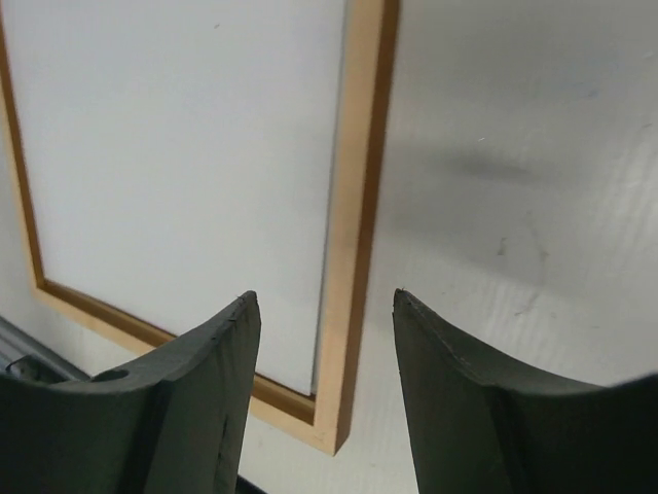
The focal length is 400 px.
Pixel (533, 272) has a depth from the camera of 17 cm.
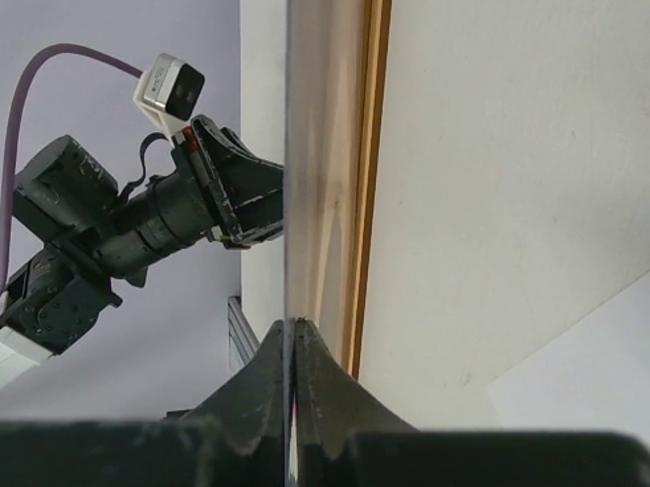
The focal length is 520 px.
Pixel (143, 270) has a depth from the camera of 45 cm.
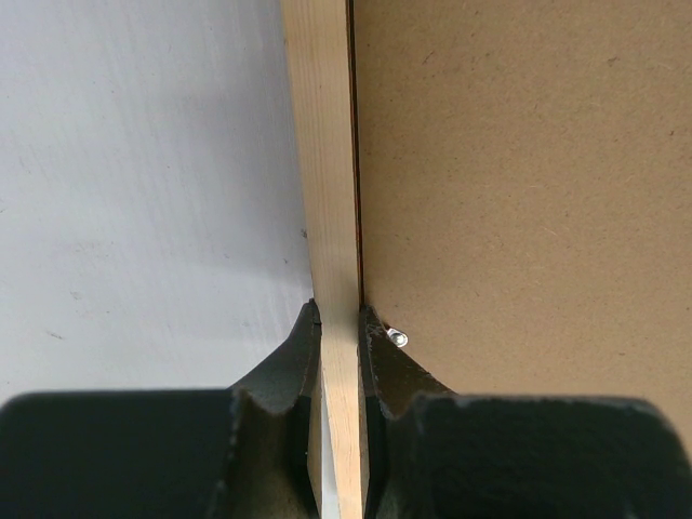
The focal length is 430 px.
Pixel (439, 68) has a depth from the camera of 12 cm.
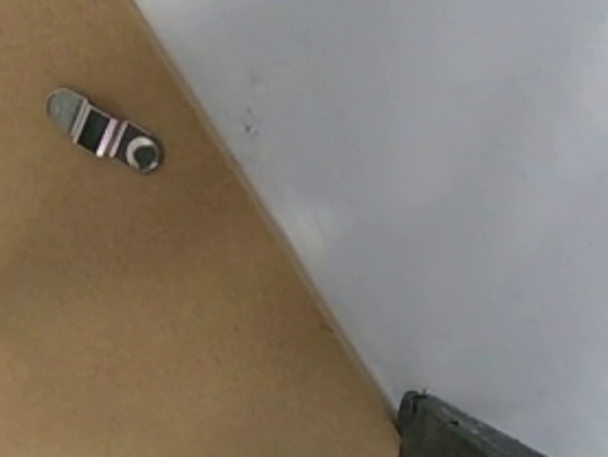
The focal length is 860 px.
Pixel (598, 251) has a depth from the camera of 14 cm.
